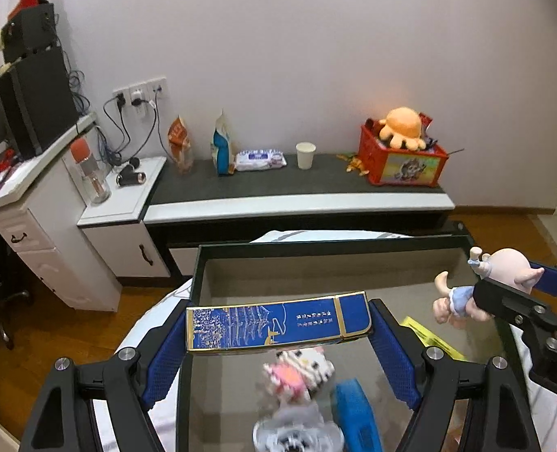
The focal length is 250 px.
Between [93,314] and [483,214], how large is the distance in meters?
2.50

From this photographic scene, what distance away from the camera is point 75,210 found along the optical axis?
2.358 ft

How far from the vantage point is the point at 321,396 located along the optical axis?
0.17 meters

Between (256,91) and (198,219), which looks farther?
(256,91)

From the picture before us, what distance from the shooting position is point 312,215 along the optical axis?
31.73 inches

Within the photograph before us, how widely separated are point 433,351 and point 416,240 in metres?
0.17

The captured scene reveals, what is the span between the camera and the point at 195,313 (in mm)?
96

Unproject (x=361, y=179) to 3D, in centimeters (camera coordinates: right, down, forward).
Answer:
(32.1, -18.1, 92.5)

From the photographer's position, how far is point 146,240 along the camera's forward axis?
81.7cm

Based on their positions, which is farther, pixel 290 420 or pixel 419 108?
pixel 419 108

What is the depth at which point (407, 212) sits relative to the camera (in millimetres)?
830

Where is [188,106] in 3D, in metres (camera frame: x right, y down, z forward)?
(-0.353, -0.474, 0.860)

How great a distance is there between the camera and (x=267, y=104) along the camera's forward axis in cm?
89.4

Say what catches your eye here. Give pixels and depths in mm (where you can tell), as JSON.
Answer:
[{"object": "low bench", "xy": [297, 195], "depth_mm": 848}, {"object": "pink block toy", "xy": [299, 374], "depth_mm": 156}, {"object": "blue case", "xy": [360, 427], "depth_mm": 134}, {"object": "desk", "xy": [28, 195]}, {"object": "dark-rimmed storage box", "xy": [325, 249], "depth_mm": 218}, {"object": "figurine", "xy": [509, 266]}]

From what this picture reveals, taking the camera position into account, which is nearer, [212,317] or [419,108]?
[212,317]

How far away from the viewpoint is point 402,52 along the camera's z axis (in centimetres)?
73.0

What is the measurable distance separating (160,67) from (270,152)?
0.57 metres

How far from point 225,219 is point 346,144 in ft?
2.05
